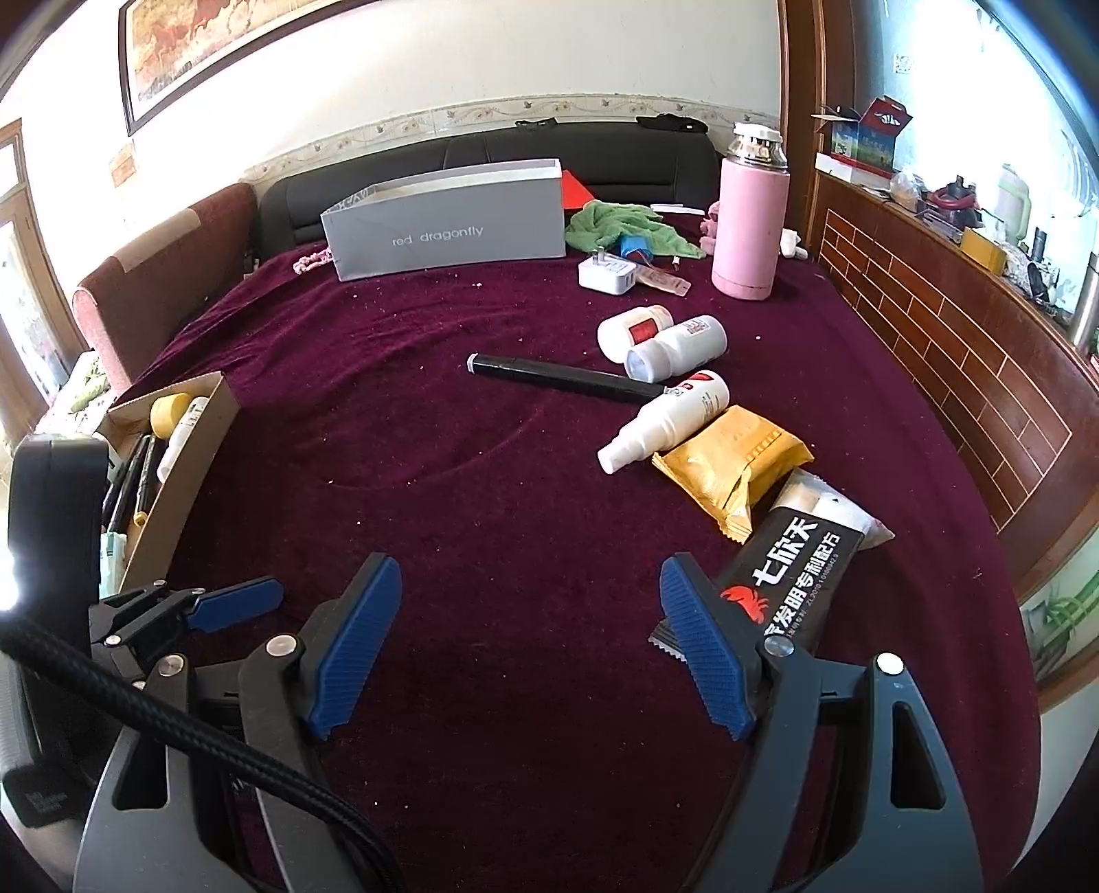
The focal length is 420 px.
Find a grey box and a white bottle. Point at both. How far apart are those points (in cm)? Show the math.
Grey box: at (479, 212), depth ~ 40.3 cm
White bottle: at (677, 413), depth ~ 22.7 cm
Gap across the image ~ 27.3 cm
Depth gap = 40.3 - 22.7 = 17.6 cm
Distance = sqrt(gap across the image**2 + depth gap**2) = sqrt(27.3**2 + 17.6**2) = 32.5 cm
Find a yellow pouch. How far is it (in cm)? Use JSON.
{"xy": [734, 460], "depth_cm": 19.8}
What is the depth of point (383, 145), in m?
1.276
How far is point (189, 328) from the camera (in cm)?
44.7
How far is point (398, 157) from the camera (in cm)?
119.1
